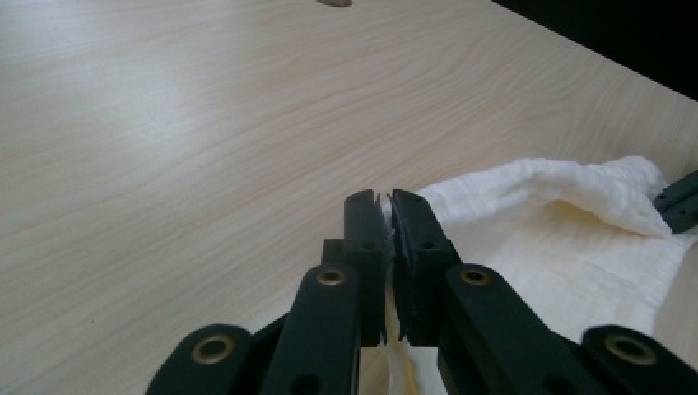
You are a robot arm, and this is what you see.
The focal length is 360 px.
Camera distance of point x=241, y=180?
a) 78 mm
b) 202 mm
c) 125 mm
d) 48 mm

b) 202 mm

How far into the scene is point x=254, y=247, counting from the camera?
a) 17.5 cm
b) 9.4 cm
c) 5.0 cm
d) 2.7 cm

a) 17.5 cm

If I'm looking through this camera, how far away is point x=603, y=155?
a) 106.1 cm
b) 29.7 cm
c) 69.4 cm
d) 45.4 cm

b) 29.7 cm

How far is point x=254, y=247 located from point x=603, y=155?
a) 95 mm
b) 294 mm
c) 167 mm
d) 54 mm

b) 294 mm

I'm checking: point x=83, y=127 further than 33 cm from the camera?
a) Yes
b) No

b) No

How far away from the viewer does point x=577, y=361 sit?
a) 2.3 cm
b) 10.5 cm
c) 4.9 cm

c) 4.9 cm

